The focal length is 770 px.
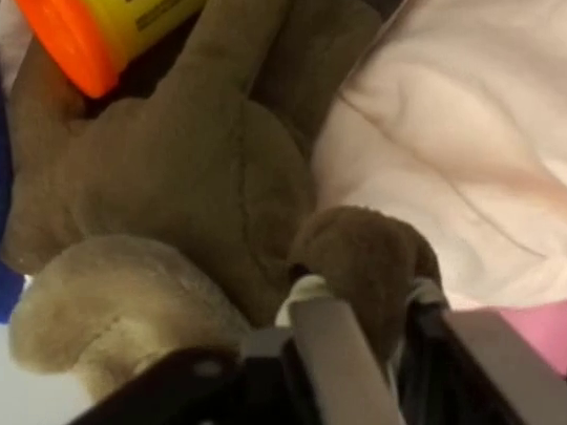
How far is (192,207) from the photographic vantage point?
0.596 ft

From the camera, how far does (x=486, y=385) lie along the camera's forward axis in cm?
11.9

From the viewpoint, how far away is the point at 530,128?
22.8 centimetres

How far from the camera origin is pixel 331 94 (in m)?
0.230

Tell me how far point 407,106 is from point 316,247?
10.3cm

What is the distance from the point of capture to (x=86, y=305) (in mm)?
162

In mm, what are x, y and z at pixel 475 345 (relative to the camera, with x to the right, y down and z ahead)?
(32, 22, 132)

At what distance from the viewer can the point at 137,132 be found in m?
0.190

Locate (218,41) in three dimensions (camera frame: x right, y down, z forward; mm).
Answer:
(-17, -45, 203)

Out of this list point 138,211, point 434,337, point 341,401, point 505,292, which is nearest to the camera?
point 341,401

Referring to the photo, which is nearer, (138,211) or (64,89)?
(138,211)

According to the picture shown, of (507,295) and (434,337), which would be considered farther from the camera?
(507,295)

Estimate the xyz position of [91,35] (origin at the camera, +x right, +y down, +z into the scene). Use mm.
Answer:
(-52, -48, 204)

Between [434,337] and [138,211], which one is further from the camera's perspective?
[138,211]

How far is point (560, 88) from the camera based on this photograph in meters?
0.224

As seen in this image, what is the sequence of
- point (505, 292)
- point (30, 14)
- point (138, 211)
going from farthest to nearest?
point (505, 292), point (30, 14), point (138, 211)

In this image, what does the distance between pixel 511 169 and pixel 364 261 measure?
101mm

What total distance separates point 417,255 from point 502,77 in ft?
0.304

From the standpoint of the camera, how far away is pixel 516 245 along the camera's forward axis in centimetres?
23.5

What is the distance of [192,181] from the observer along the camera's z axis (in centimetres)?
18.4

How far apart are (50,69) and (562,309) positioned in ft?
0.612

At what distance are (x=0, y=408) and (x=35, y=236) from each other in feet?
0.625

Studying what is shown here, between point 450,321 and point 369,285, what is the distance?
16 millimetres
